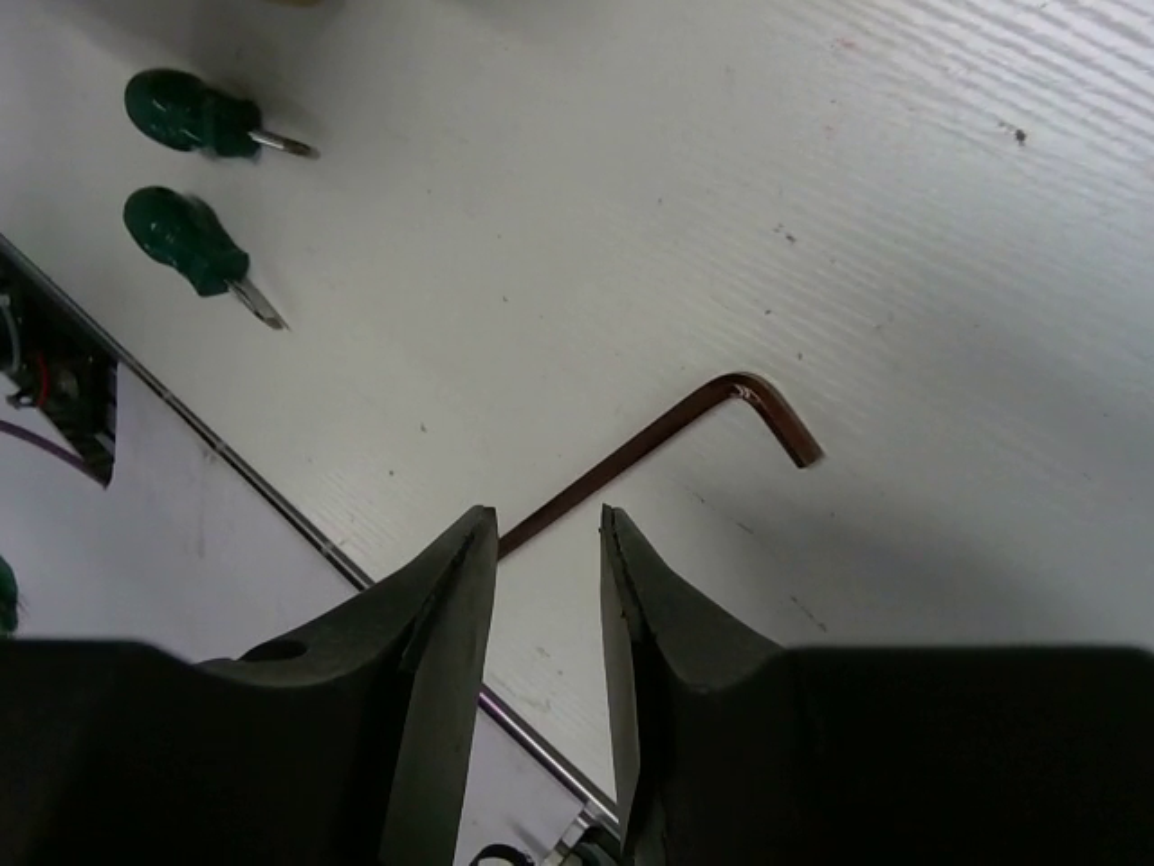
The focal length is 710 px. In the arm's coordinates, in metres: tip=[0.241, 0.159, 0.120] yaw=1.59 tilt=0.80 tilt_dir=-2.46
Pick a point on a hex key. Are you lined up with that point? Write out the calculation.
Hex key: at (747, 386)
Spot straight below the gripper: (731, 416)
Gap right in the picture ≈ 0.006 m
Gap up in the picture ≈ 0.011 m
Picture right, in the arm's axes = (cos(yaw), sin(yaw)) = (cos(1.59), sin(1.59)) = (-0.019, 1.000)
Picture up, in the arm's axes = (-sin(yaw), cos(yaw)) = (-1.000, -0.019)
Move = gap right × picture right + gap up × picture up = 0.006 × (-0.019, 1.000) + 0.011 × (-1.000, -0.019) = (-0.011, 0.006) m
New position = tip + move = (0.241, 0.159) + (-0.011, 0.006) = (0.230, 0.165) m
Length of the move = √((-0.011)² + 0.006²) = 0.013 m
Lined up (within 0.02 m)? 0.013 < 0.02, so yes
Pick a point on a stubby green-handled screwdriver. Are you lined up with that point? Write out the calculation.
Stubby green-handled screwdriver: at (183, 112)
Spot straight below the gripper: (731, 416)
Gap right in the picture ≈ -0.245 m
Gap up in the picture ≈ 0.109 m
Picture right, in the arm's axes = (cos(yaw), sin(yaw)) = (cos(1.59), sin(1.59)) = (-0.019, 1.000)
Picture up, in the arm's axes = (-sin(yaw), cos(yaw)) = (-1.000, -0.019)
Move = gap right × picture right + gap up × picture up = -0.245 × (-0.019, 1.000) + 0.109 × (-1.000, -0.019) = (-0.104, -0.247) m
New position = tip + move = (0.241, 0.159) + (-0.104, -0.247) = (0.137, -0.088) m
Length of the move = √((-0.104)² + (-0.247)²) = 0.268 m
Lined up (within 0.02 m)? 0.268 ≥ 0.02, so no
